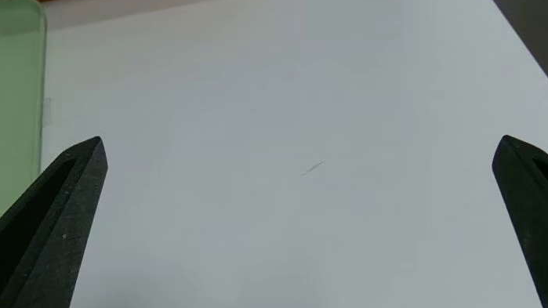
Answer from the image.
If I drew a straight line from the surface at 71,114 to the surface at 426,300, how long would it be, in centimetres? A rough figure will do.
30 centimetres
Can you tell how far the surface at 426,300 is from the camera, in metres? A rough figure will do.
0.31 metres
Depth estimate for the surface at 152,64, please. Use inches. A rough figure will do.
17 inches
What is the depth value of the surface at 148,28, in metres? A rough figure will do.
0.46 metres
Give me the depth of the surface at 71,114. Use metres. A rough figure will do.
0.40 metres
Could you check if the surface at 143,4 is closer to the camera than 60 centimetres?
Yes
